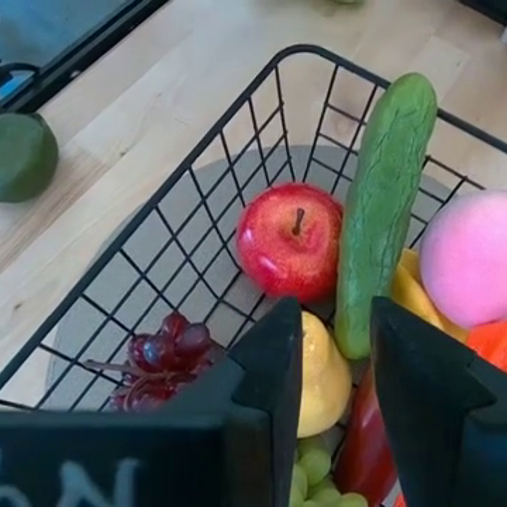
Judging by the photo, are the gripper fingertips left of the cucumber @ (x=403, y=114) or right of it? Format: JSON
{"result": "left"}
The cucumber @ (x=403, y=114) doesn't move. Which way, right or left, does the red apple @ (x=290, y=220) need to travel in the image to reach it? Format: JSON
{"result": "right"}
What's the vertical direction in the image for the gripper to retreat from the cucumber @ (x=403, y=114)? Format: JSON
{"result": "down"}
Relative to where the red apple @ (x=290, y=220) is in the frame, is the cucumber @ (x=403, y=114) up or down? Format: JSON
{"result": "up"}
